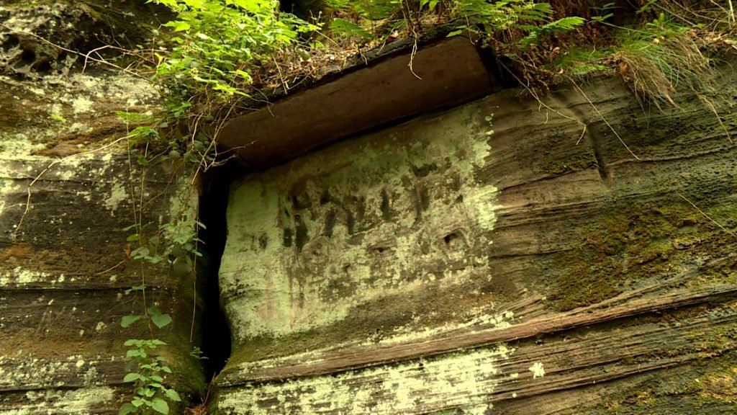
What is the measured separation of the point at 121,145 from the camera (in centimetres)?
349

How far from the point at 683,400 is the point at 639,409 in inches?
6.3

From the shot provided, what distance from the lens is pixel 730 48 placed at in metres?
2.74

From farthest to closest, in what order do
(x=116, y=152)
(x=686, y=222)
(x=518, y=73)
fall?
(x=116, y=152) → (x=518, y=73) → (x=686, y=222)

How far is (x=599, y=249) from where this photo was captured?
2.50 metres

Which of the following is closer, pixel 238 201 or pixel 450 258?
pixel 450 258

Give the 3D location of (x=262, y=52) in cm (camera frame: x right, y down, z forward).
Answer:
(-59, -86, 304)

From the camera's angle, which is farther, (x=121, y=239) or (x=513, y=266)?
(x=121, y=239)

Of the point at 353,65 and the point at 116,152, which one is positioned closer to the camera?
the point at 353,65

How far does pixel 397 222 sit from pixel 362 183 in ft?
1.17

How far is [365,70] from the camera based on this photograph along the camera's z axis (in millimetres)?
2818

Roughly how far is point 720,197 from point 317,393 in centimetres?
206

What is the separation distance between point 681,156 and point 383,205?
1489 millimetres

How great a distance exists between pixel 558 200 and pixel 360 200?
109cm

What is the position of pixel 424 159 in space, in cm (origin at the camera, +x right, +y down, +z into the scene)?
(31, -27, 308)

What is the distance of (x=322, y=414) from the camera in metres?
2.61

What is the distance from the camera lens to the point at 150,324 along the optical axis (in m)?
3.06

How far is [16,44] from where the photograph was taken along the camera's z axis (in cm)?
353

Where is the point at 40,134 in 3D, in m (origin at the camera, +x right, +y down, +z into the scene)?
(-2.06, -0.46, 3.44)

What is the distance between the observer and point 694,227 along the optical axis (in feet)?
7.91

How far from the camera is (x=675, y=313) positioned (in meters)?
2.26

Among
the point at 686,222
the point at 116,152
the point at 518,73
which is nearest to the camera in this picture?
the point at 686,222

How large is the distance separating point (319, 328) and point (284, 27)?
5.38 feet
